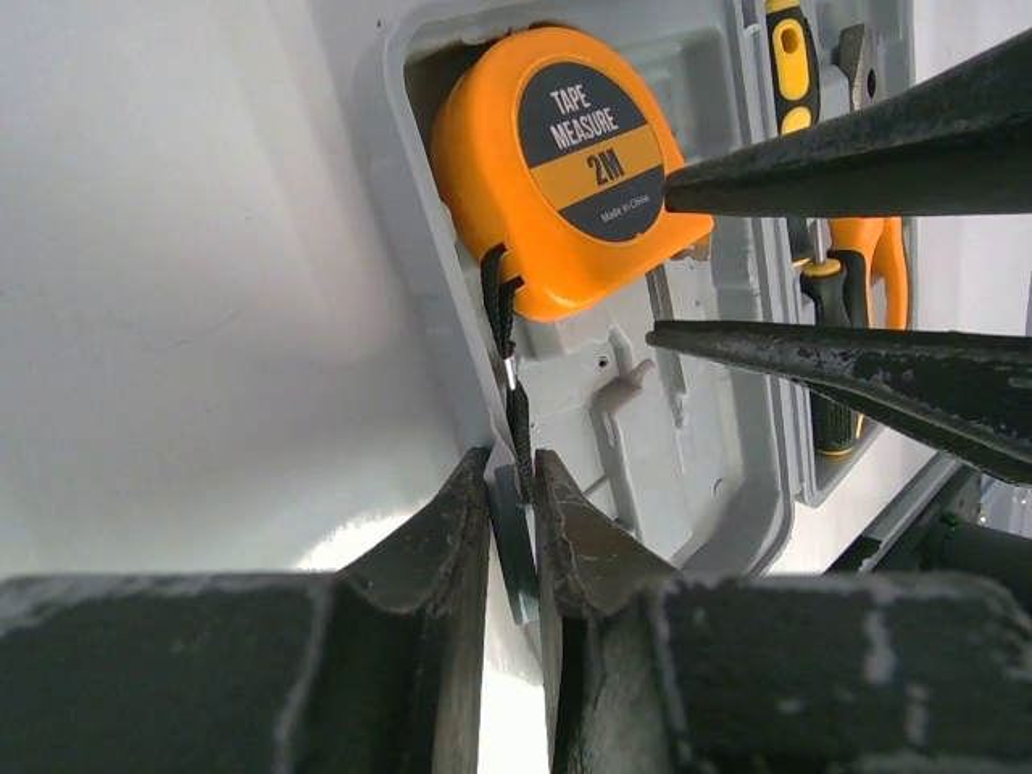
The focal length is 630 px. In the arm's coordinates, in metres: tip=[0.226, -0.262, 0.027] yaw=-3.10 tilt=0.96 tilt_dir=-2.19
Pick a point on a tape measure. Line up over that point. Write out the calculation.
Tape measure: pixel (553, 149)
Going straight down, the gripper lands at: (464, 450)
Error right in the picture: about -0.003 m
Error up in the picture: about 0.069 m
Picture right, in the arm's axes = (cos(yaw), sin(yaw)) = (cos(-3.10), sin(-3.10)) = (-0.999, -0.042)
Picture up, in the arm's axes = (-sin(yaw), cos(yaw)) = (0.042, -0.999)
Move = error right * picture right + error up * picture up = -0.003 * (-0.999, -0.042) + 0.069 * (0.042, -0.999) = (0.006, -0.069) m
Goal = tip + move = (0.226, -0.262) + (0.006, -0.069) = (0.232, -0.331) m
Length of the move = sqrt(0.006^2 + (-0.069)^2) = 0.069 m
Lined up to begin with (within 0.02 m)? 0.069 >= 0.02, so no
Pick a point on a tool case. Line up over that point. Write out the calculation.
Tool case: pixel (650, 463)
Going straight down, the gripper lands at: (464, 450)
Error right in the picture: about 0.048 m
Error up in the picture: about -0.008 m
Picture right, in the arm's axes = (cos(yaw), sin(yaw)) = (cos(-3.10), sin(-3.10)) = (-0.999, -0.042)
Picture up, in the arm's axes = (-sin(yaw), cos(yaw)) = (0.042, -0.999)
Move = error right * picture right + error up * picture up = 0.048 * (-0.999, -0.042) + (-0.008) * (0.042, -0.999) = (-0.048, 0.006) m
Goal = tip + move = (0.226, -0.262) + (-0.048, 0.006) = (0.178, -0.256) m
Length of the move = sqrt((-0.048)^2 + 0.006^2) = 0.048 m
Lined up to begin with (within 0.02 m)? 0.048 >= 0.02, so no
